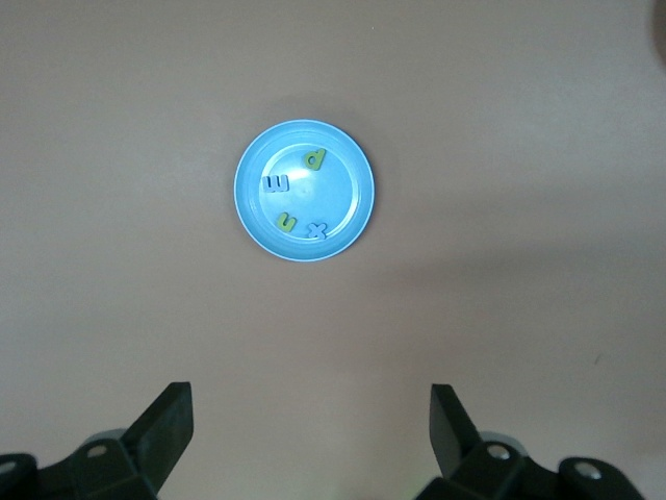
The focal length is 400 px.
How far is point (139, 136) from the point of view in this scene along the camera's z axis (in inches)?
23.32

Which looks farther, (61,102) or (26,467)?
(61,102)

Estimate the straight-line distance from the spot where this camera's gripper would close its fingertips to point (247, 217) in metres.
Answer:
0.456

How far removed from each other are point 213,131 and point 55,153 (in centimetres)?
24.5

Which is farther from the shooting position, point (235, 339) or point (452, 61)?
point (235, 339)

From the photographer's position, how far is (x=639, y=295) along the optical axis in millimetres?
608

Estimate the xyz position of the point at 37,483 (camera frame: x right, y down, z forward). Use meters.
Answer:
(-0.074, 0.056, 0.099)

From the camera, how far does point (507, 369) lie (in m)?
0.637

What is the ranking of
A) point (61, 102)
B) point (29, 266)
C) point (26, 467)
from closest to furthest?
point (26, 467) < point (61, 102) < point (29, 266)

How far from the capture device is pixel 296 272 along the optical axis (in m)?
0.620

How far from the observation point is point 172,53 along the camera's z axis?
1.871 feet

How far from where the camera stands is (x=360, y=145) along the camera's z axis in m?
0.583

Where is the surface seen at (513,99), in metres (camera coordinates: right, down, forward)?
(0.250, -0.218, 0.564)

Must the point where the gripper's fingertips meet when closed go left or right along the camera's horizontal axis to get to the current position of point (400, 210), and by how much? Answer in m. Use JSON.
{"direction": "right", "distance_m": 0.105}

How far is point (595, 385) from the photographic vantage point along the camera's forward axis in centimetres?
63.6

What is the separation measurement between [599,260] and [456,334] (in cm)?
24.0

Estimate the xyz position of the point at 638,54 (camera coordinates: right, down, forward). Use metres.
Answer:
(0.413, -0.273, 0.548)

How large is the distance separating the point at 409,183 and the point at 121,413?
60.6 cm

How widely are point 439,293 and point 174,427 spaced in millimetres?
527

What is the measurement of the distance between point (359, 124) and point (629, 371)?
0.569m

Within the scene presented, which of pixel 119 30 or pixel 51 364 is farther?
pixel 51 364

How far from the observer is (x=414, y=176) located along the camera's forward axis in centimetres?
58.8

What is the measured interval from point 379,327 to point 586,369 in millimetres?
335

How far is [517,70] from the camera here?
0.557m

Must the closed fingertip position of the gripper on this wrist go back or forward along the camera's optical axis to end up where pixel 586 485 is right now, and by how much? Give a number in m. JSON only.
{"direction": "back", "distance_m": 0.074}

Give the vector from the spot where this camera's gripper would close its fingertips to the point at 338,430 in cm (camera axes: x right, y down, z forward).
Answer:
(1.4, 23.0, 50.4)

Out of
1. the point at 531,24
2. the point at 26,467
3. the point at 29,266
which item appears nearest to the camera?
the point at 26,467
